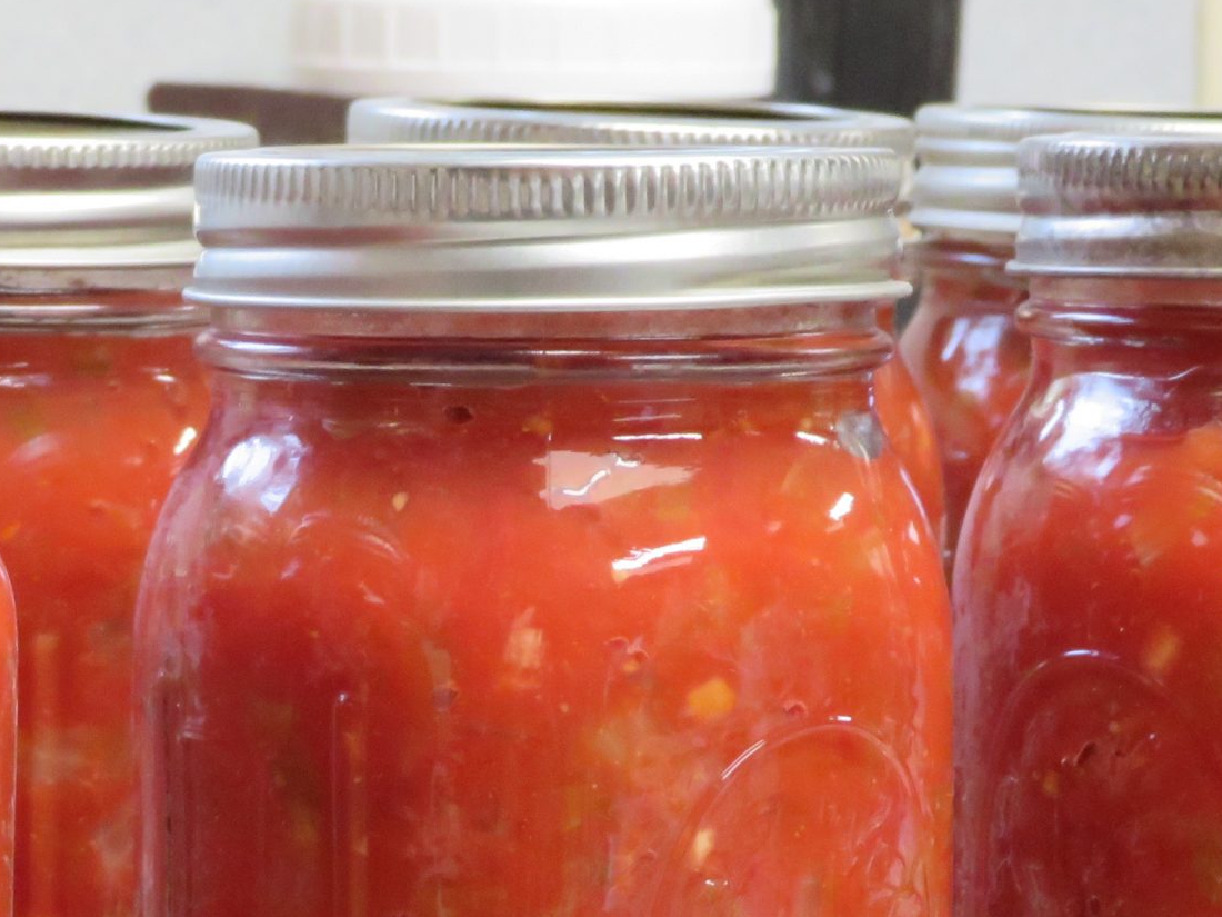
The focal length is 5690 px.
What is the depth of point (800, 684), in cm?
57.1
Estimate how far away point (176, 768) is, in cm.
59.1
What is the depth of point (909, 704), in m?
0.584
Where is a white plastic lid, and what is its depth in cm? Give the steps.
Location: (532, 36)
Opposite edges: (293, 36), (771, 41)
Size in the image = sqrt((771 - 293)**2 + (41 - 36)**2) = 478 px
Real size ~ 8.0 cm
Depth = focal length * real size / size in the image = 5690 * 8.0 / 478 = 95.2 cm
